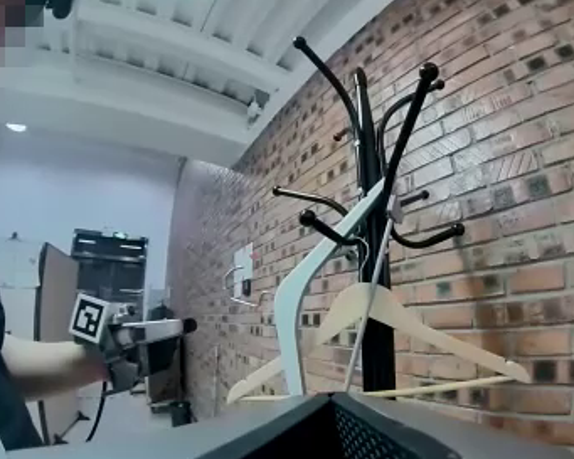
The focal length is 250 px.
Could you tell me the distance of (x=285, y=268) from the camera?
1151 mm

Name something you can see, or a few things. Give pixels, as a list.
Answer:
- white hanger [298,295]

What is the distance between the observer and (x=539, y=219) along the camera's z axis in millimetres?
352

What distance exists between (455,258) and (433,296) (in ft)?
0.353

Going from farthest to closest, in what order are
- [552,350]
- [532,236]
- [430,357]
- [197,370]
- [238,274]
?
1. [197,370]
2. [238,274]
3. [430,357]
4. [532,236]
5. [552,350]

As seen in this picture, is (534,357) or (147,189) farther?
(147,189)

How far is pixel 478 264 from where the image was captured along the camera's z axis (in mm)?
446

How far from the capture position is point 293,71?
5.180ft

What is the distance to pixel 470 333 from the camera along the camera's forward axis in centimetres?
42.5

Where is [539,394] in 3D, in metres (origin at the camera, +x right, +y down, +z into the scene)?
(0.459, 0.295, 0.265)

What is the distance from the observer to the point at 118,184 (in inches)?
178.19

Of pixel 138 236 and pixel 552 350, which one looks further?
pixel 138 236

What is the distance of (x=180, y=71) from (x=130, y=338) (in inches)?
80.54

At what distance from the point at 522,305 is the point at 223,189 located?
232.3 centimetres

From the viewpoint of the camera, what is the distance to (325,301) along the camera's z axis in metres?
0.866

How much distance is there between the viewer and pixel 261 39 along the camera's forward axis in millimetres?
1555

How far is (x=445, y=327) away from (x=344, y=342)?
0.359 metres

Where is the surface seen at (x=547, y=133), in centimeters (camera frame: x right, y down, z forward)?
(51.7, -22.8, 35.4)
